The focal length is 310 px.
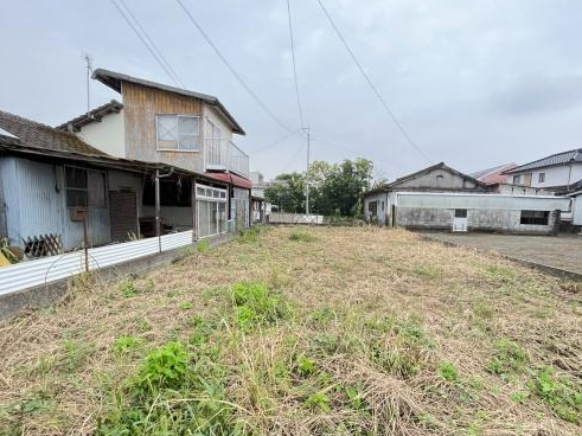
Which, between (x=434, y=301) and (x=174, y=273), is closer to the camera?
(x=434, y=301)

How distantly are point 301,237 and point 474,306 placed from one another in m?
8.16

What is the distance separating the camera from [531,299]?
434cm

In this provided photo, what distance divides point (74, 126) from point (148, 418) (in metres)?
13.4

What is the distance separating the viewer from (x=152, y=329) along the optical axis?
3118 millimetres

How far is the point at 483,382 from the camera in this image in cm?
215

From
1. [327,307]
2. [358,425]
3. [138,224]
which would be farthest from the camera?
[138,224]

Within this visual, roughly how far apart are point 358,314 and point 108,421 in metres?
2.41

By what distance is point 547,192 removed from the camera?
2319 centimetres

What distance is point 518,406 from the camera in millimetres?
1897

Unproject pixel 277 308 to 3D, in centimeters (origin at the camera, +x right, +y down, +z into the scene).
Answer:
(-14, 105, 354)

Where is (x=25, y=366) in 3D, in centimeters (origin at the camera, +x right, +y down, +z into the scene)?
(-203, 115, 247)

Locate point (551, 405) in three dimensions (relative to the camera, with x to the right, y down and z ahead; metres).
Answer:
(1.81, 1.30, 1.96)

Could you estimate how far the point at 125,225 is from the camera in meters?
8.89

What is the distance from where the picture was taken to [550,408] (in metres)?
1.93

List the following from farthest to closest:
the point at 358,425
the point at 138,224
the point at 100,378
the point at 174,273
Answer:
the point at 138,224 → the point at 174,273 → the point at 100,378 → the point at 358,425

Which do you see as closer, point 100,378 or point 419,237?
point 100,378

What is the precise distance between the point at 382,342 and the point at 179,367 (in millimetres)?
1658

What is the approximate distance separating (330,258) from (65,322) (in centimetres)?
529

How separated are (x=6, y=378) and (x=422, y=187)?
79.6ft

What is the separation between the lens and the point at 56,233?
6880mm

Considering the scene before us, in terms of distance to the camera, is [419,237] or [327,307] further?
[419,237]

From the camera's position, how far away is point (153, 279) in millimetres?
5232
